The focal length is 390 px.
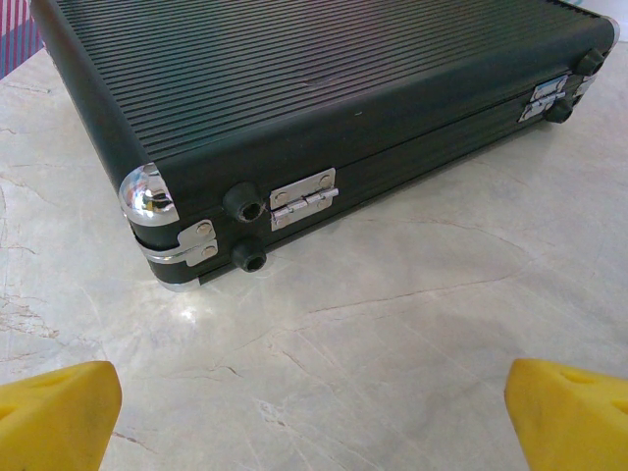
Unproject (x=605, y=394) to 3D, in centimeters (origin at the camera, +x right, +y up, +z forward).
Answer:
(5.6, -3.0, 7.2)

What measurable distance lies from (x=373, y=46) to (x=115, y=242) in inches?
6.39

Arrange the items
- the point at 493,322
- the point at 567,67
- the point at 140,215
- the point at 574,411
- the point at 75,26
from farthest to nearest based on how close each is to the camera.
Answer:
the point at 567,67 → the point at 75,26 → the point at 493,322 → the point at 140,215 → the point at 574,411

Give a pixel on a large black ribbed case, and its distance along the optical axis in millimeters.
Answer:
[324,88], 165 millimeters

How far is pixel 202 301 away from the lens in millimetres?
172

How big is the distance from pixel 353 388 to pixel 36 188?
0.20m

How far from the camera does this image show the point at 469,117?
0.20 meters

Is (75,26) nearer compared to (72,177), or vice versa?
(75,26)

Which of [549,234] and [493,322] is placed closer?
[493,322]

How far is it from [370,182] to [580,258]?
0.12 m

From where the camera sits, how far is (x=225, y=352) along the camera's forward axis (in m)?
0.16

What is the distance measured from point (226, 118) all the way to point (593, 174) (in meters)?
0.23

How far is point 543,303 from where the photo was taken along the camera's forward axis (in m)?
0.18

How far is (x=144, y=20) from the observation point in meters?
0.20

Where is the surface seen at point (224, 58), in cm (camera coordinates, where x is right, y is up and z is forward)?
(-3.9, 8.3, 17.8)

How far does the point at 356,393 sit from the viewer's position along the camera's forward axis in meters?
0.15

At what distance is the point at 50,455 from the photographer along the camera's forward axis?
7.1 centimetres

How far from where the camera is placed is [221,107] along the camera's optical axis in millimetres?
153
